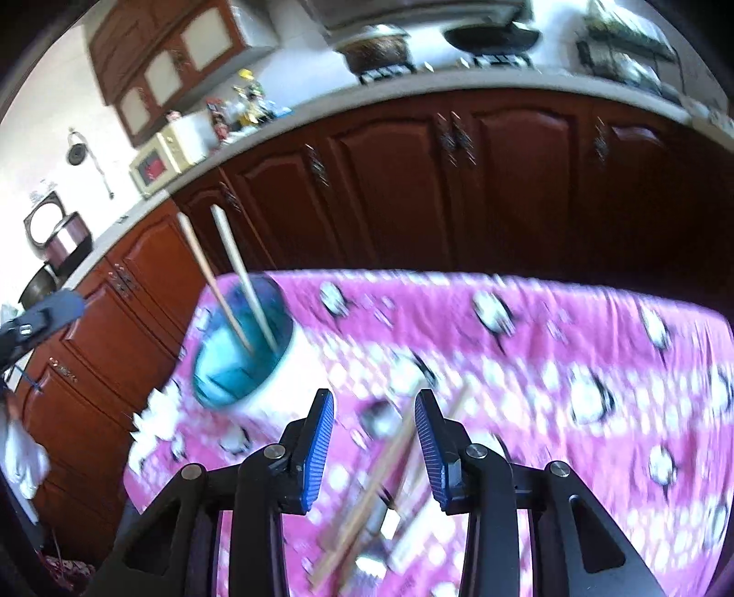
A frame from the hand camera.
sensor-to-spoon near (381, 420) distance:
26.2 cm
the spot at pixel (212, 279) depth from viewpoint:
24.8 cm
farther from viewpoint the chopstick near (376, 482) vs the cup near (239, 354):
The cup
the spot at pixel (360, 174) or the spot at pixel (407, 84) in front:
The spot at pixel (407, 84)
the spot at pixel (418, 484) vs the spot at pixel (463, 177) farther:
The spot at pixel (463, 177)
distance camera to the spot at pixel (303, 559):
19.0 cm
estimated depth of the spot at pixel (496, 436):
22.5 cm
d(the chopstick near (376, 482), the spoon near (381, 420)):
6.1 cm
